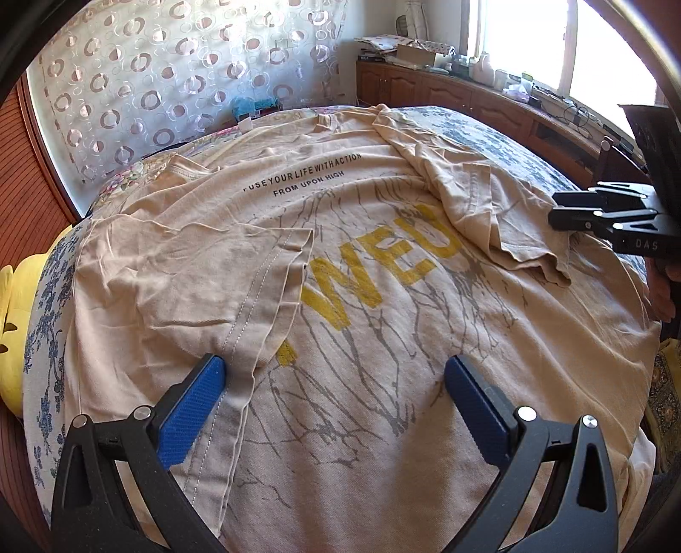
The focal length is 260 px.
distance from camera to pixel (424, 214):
175 mm
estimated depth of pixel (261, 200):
187 mm
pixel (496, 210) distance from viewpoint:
177 mm
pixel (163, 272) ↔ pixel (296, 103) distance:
2049 mm
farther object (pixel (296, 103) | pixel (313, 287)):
Pixel (296, 103)
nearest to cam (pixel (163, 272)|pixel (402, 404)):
Pixel (402, 404)
